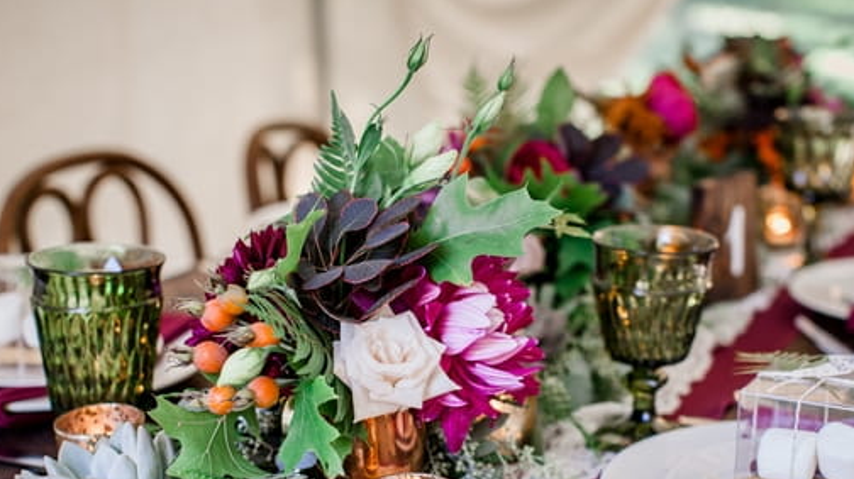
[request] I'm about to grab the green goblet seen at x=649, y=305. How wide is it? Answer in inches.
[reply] roughly 2.9 in
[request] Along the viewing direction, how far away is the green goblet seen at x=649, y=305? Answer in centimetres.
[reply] roughly 126.0 cm
